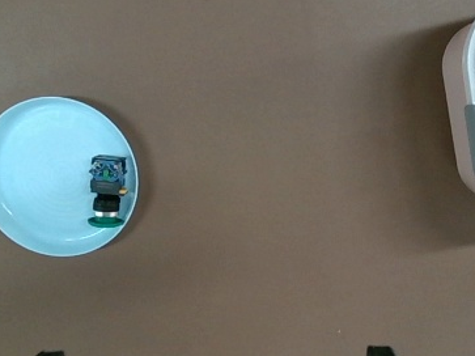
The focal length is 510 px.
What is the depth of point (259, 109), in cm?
56.9
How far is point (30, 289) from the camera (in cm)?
61.0
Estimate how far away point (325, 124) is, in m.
0.571
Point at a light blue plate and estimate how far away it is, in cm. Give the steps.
Position in the image: (35, 152)
Edges: (56, 97), (56, 255)
Apparent span = 255 - 97 = 158 px
True span ~ 18.1 cm
Depth = focal length * true span / apparent span = 510 * 18.1 / 158 = 58.4 cm
